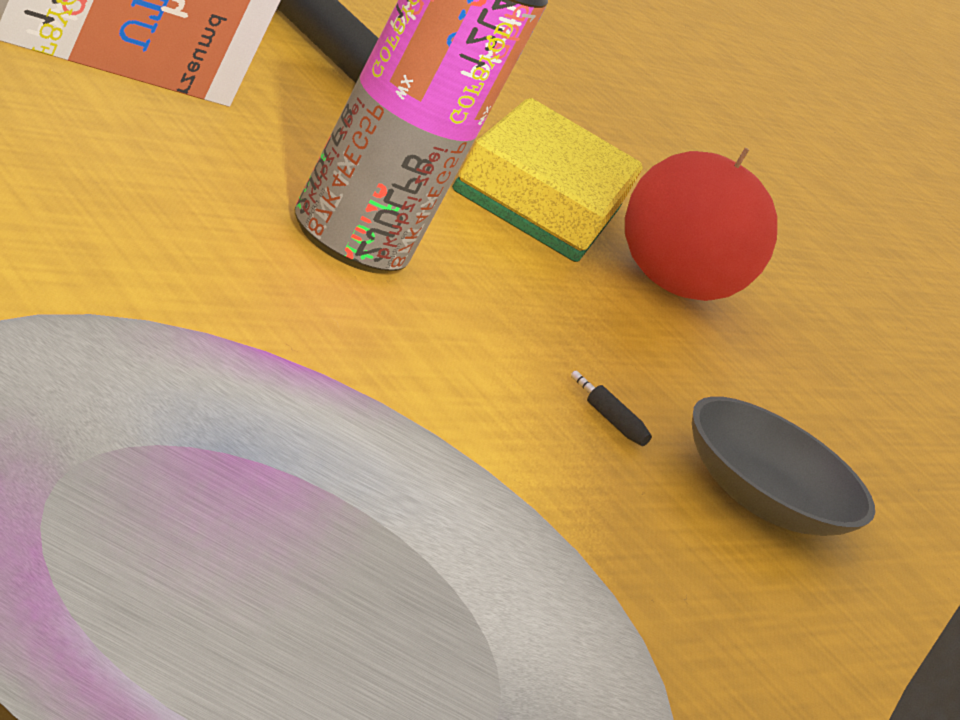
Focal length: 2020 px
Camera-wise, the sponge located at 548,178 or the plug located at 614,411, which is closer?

the plug

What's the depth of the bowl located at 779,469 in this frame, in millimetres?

851 mm

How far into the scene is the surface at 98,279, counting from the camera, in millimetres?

714 mm

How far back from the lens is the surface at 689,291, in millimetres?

965 mm

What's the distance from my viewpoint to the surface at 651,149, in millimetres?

1178 mm

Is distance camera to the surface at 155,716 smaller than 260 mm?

no

